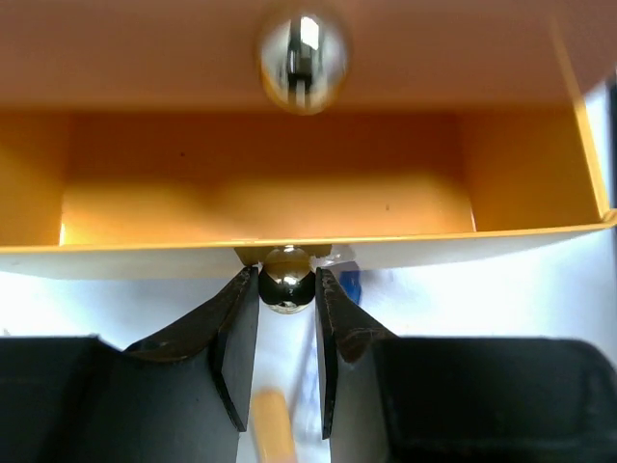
depth to the spot at pixel (274, 96) (cm)	9
the spot at pixel (336, 157) distance from lens (cm)	19
depth diff the spot at pixel (103, 151) - the spot at pixel (495, 28) (cm)	9
camera-nearest of the spot at pixel (251, 55) and the spot at pixel (234, 169)	spot at pixel (251, 55)
distance camera to the spot at pixel (173, 129) (cm)	19
